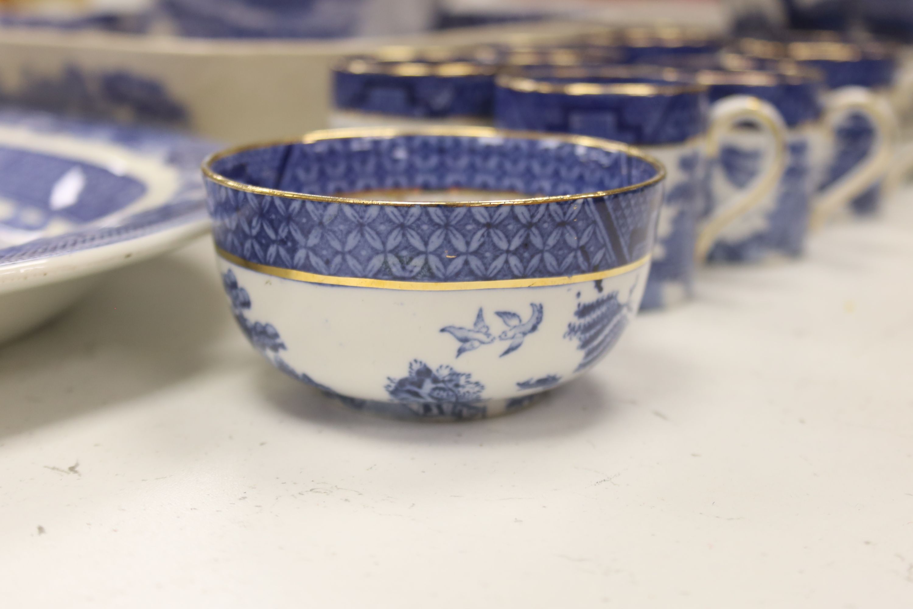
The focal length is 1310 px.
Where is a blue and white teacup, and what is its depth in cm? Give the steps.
Pixel: (434, 262)
Endpoints: (222, 262), (649, 258)
Size in pixels = sqrt((649 - 222)**2 + (262 - 258)**2) = 427 px
Actual size ~ 9.3 cm
Depth = focal length * actual size / size in pixels = 1310 * 9.3 / 427 = 28.5 cm
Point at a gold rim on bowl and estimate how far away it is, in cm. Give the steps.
Pixel: (442, 133)
Endpoints: (201, 166), (661, 163)
Size in pixels = sqrt((661 - 201)**2 + (166 - 163)**2) = 460 px
Actual size ~ 12.1 cm
Depth = focal length * actual size / size in pixels = 1310 * 12.1 / 460 = 34.5 cm
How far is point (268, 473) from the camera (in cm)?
28.4
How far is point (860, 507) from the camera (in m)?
0.28
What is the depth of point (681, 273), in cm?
38.0
